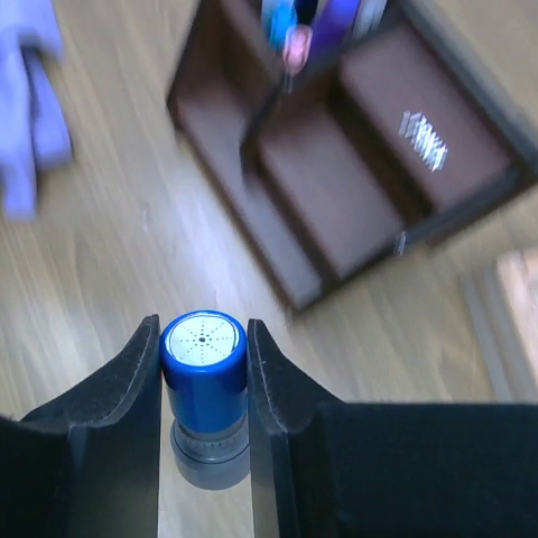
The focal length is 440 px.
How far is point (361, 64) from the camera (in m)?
0.231
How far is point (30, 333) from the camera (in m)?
0.333
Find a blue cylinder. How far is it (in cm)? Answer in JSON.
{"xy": [204, 341], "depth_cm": 12.5}
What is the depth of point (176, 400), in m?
0.130
